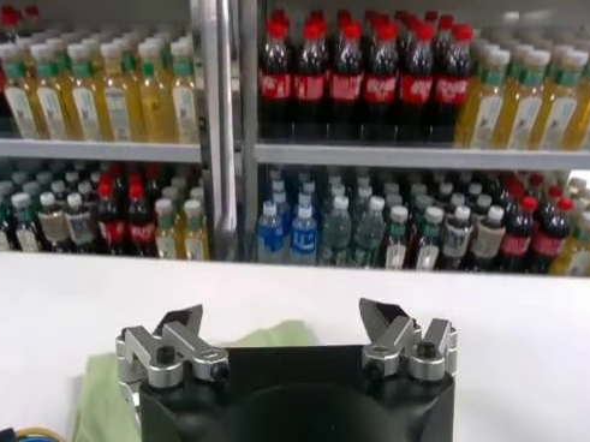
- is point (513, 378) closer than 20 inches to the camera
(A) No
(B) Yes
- B
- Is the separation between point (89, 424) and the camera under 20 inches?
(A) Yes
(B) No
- A
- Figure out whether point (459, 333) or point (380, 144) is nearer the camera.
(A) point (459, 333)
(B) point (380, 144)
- A
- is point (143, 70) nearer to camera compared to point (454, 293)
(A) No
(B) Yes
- A
